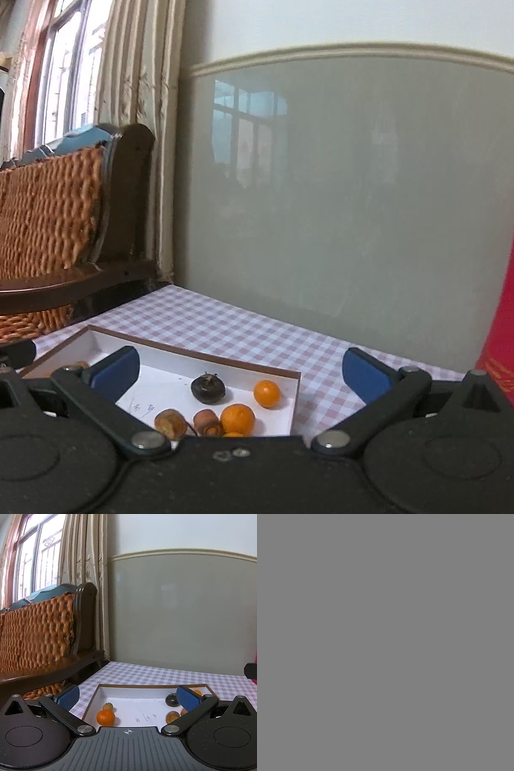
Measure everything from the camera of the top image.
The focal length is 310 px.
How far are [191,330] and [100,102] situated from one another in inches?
27.99

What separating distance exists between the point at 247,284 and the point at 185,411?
38.4cm

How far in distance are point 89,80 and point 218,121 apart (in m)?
1.041

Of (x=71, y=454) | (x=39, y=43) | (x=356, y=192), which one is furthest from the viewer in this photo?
(x=39, y=43)

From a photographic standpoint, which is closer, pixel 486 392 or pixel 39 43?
pixel 486 392

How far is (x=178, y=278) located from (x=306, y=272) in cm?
36.0

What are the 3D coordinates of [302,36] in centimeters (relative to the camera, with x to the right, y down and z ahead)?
(10.0, -46.5, 54.0)

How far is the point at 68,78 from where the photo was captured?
1.178m

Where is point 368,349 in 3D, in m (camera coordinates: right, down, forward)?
(0.201, 0.162, 0.522)

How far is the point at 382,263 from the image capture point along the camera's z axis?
1.738 feet

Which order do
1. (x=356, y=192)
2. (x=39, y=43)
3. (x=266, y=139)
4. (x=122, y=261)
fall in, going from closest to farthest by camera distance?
(x=356, y=192) → (x=266, y=139) → (x=122, y=261) → (x=39, y=43)

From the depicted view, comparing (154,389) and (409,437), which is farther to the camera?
(154,389)

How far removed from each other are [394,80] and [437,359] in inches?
19.80

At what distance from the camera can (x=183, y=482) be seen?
0.042 m

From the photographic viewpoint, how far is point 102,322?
53.5cm

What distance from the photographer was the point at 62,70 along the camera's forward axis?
1494mm

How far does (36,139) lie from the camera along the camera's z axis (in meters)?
1.504

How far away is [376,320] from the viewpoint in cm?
54.9

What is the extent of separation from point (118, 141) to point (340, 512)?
733mm

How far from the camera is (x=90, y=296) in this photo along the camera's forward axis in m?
0.617

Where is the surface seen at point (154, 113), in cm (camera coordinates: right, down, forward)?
(-24.3, -35.3, 68.3)

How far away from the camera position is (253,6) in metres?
0.580

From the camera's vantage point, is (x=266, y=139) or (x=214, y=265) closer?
(x=266, y=139)
